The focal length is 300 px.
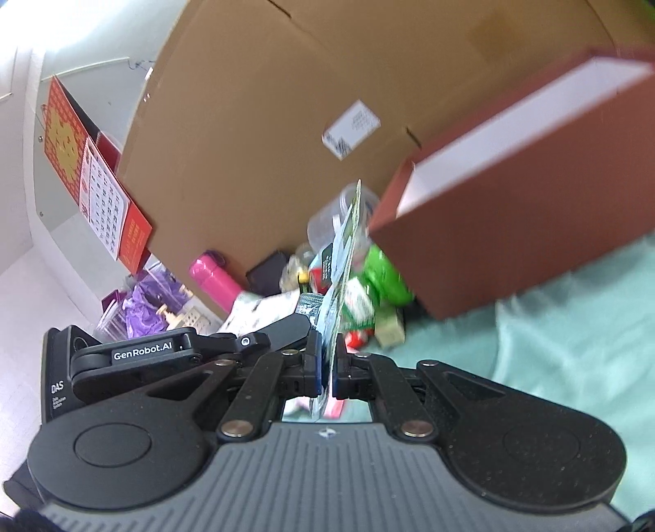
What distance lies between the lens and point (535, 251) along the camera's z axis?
0.591 feet

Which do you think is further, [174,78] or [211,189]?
[211,189]

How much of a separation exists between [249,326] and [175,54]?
1.504 ft

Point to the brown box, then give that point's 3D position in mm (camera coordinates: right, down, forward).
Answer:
[532,220], at (133, -31, 167)

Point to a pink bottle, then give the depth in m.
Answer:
[212,282], 0.612 m

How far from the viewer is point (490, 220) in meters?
0.181

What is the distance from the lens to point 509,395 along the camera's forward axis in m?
0.061

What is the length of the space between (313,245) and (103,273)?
4.660ft

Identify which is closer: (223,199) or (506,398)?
(506,398)

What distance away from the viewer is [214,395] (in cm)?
7.1

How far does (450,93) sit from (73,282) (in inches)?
78.44

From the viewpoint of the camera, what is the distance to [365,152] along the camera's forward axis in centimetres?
39.5

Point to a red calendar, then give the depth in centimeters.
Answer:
(95, 171), 60.3 centimeters

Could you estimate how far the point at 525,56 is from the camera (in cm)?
24.2

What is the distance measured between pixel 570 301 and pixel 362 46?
352 millimetres

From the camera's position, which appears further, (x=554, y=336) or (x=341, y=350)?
(x=554, y=336)

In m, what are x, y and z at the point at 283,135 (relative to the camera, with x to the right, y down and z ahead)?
(-0.068, -0.195, 0.416)

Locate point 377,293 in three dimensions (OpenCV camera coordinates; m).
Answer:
(0.045, 0.024, 0.282)

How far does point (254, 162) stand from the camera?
0.461 meters

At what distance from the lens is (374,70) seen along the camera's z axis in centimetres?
32.0
